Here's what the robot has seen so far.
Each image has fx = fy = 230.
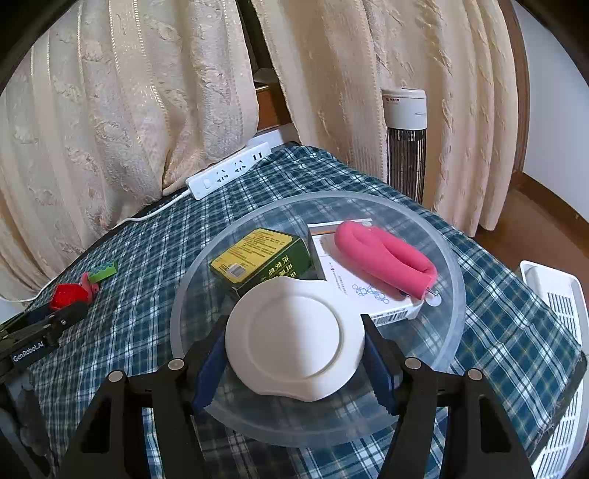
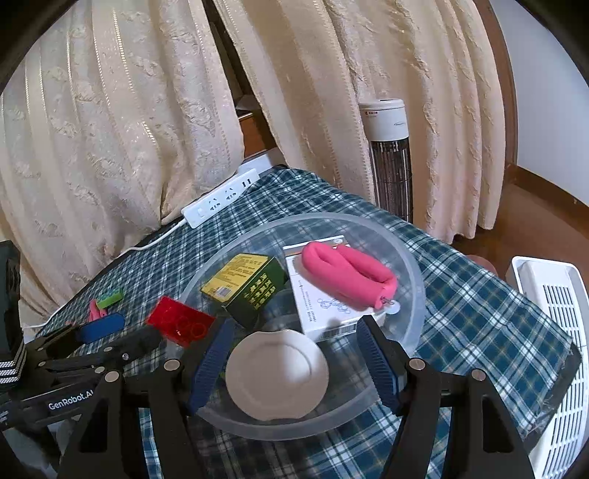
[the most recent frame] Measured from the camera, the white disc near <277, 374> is 13.3 centimetres away.
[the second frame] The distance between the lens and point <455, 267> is 17.2 centimetres.
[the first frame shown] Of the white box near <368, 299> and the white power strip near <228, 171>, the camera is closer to the white box.
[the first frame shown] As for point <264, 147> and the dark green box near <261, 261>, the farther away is point <264, 147>.
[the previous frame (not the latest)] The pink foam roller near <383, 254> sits 13.9 centimetres from the camera.
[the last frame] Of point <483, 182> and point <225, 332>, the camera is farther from point <483, 182>.
